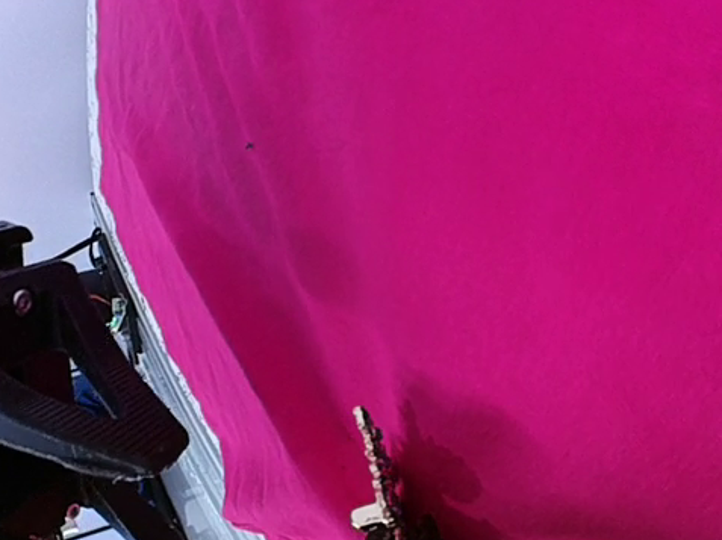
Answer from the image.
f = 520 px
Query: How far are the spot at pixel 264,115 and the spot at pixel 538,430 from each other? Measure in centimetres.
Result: 10.7cm
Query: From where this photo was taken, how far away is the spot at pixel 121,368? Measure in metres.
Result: 0.114m
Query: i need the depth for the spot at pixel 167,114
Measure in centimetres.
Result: 22.7cm
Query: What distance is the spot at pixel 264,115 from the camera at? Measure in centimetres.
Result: 13.7cm
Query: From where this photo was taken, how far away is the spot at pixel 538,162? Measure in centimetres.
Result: 6.8cm
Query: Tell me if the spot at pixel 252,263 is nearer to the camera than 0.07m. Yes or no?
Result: No
